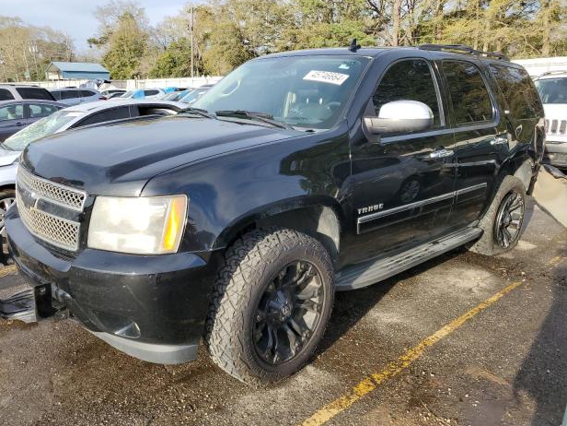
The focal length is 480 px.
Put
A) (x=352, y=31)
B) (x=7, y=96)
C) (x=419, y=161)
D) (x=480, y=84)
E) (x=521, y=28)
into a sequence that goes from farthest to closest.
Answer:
(x=352, y=31) > (x=521, y=28) > (x=7, y=96) > (x=480, y=84) > (x=419, y=161)

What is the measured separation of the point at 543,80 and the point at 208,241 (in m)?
10.3

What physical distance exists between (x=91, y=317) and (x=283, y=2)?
1639 inches

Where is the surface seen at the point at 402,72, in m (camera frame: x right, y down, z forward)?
(0.87, -1.03, 3.48)

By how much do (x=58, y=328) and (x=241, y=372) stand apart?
1.61m

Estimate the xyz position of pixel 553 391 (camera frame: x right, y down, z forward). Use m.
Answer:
(1.55, 1.02, 2.74)

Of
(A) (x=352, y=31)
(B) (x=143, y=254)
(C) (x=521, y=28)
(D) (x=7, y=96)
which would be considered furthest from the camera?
(A) (x=352, y=31)

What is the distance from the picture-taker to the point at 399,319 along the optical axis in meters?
3.59

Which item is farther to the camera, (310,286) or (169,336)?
(310,286)

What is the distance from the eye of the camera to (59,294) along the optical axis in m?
2.34

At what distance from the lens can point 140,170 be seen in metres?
2.25

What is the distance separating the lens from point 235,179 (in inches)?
92.9

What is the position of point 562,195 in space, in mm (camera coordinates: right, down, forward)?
(4044, -247, 6906)

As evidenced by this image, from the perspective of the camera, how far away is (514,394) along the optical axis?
2.72 m

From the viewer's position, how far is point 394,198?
3252mm

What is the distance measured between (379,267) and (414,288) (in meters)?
1.00

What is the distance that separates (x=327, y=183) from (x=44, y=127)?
485cm

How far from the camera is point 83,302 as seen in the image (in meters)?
2.25

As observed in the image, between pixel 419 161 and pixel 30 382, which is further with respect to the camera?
pixel 419 161

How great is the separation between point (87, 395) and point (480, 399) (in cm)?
219

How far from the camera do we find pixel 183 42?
60.2 metres

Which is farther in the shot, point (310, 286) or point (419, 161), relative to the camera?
point (419, 161)

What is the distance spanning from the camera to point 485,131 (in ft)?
13.7
